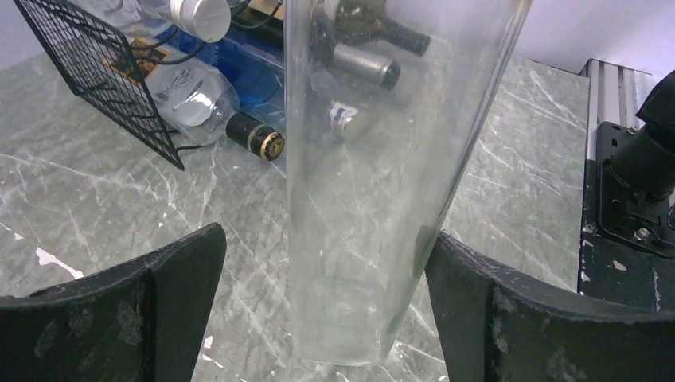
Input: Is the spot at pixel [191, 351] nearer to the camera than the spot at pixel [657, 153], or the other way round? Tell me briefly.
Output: the spot at pixel [191, 351]
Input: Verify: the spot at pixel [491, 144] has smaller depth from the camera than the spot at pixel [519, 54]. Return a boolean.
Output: true
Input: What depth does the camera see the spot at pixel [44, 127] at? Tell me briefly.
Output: Looks like 380 mm.
